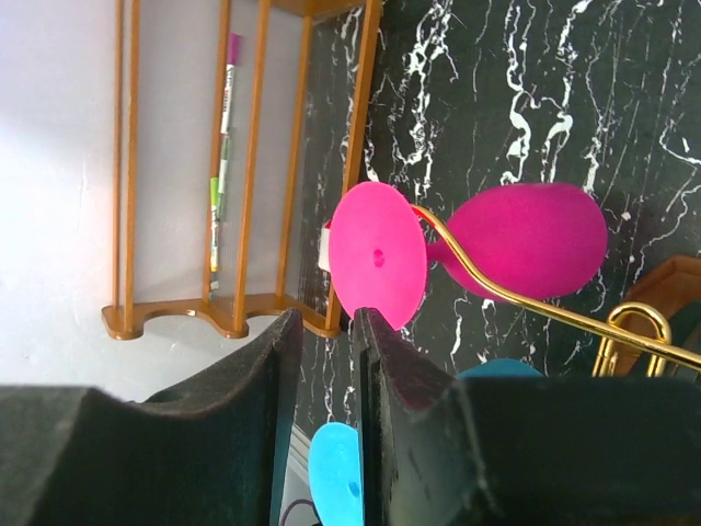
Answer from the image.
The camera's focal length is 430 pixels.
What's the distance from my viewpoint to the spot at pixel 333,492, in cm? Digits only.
24.6

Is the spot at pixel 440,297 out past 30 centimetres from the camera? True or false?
True

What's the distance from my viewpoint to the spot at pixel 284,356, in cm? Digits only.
11.8

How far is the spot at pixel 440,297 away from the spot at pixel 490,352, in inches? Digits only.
3.4

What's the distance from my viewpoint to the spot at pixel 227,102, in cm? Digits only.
60.3

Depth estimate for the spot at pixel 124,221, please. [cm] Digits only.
58.5

